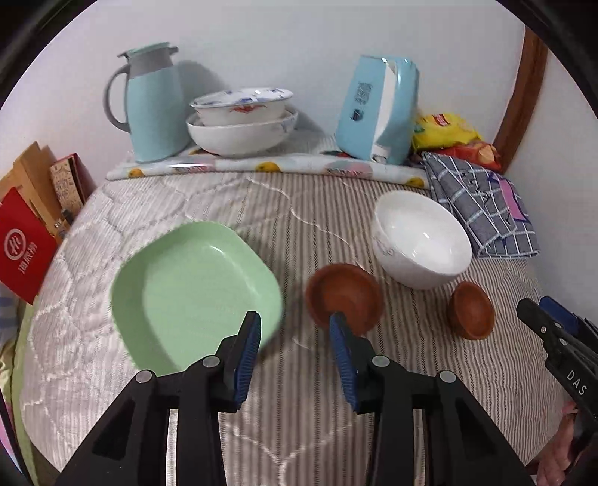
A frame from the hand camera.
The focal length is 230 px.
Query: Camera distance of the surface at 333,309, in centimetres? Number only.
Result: 22
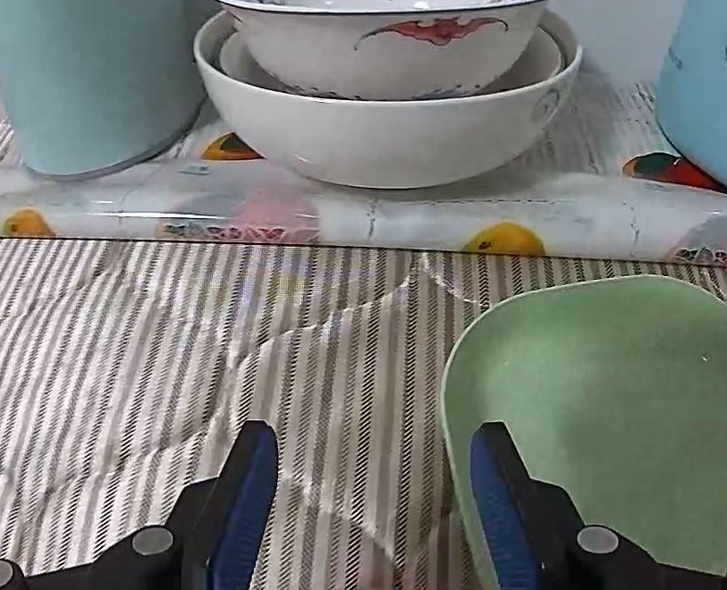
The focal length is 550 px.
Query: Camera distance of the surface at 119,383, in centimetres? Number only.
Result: 22
